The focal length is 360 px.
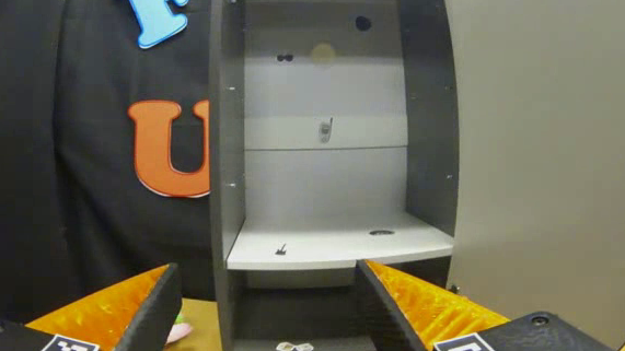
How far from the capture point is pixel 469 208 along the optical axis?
1.501ft

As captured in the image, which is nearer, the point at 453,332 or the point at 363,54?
the point at 453,332

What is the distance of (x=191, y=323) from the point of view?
2.499ft

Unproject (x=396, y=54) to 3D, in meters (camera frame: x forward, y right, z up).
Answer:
(0.679, 0.183, 0.282)

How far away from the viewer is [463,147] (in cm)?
47.0

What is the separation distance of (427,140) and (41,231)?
98.1 cm

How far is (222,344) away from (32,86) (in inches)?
33.00

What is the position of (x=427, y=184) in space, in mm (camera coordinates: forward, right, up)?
(607, 206, -24)

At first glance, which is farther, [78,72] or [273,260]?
[78,72]

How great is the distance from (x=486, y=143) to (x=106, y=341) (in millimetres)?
447

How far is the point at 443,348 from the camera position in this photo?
0.269 feet

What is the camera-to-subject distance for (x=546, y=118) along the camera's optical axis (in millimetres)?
295

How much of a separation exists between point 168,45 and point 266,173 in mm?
512

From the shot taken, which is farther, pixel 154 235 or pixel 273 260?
pixel 154 235

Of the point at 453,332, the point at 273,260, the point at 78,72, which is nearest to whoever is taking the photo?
the point at 453,332

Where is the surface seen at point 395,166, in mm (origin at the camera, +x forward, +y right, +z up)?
(705, 171, 16)

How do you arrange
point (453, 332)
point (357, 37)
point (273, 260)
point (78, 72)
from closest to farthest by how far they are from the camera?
point (453, 332) → point (273, 260) → point (357, 37) → point (78, 72)

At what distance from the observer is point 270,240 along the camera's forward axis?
0.552 meters

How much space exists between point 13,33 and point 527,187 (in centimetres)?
110.9

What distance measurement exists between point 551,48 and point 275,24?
538 mm

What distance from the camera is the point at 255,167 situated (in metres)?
0.673

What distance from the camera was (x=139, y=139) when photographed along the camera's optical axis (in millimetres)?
826

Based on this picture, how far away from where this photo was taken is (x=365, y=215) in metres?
0.697
